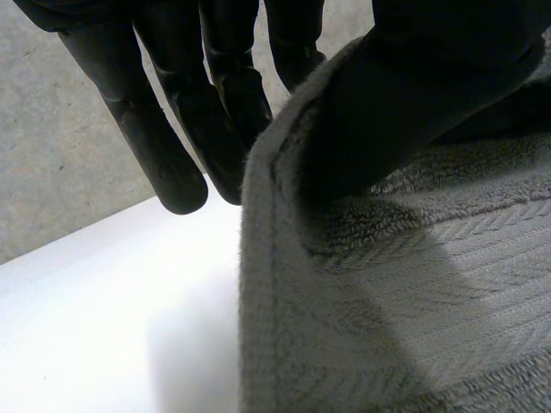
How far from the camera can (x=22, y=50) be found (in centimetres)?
50.2

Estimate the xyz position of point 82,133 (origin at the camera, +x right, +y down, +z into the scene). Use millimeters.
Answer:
(-300, -114, 555)

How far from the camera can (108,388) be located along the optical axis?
1.020 ft

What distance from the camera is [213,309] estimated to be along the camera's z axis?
1.187 feet

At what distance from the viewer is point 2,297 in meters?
0.454

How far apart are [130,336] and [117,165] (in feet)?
1.067

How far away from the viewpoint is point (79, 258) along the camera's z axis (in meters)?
0.496

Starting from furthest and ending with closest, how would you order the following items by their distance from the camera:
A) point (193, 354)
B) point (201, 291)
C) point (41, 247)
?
point (41, 247)
point (201, 291)
point (193, 354)

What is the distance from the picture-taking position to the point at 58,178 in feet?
1.818

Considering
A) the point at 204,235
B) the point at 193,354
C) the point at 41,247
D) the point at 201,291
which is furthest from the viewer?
the point at 41,247

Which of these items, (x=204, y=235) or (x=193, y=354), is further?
(x=204, y=235)

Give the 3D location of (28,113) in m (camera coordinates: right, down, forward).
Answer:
(-0.359, -0.136, 0.520)

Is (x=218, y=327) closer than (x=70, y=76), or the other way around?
(x=218, y=327)

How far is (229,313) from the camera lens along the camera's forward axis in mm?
354

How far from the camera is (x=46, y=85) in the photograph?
523 millimetres

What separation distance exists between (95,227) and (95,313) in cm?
21.2

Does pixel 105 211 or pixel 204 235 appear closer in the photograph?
pixel 204 235

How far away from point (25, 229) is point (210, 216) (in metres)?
0.296

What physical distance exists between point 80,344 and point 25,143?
33.2cm

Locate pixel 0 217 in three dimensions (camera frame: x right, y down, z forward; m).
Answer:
(-0.409, 0.017, 0.531)

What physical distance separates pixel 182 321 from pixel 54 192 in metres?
0.347

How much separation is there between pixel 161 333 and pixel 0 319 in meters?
0.217

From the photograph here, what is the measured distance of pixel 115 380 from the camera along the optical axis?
0.317m
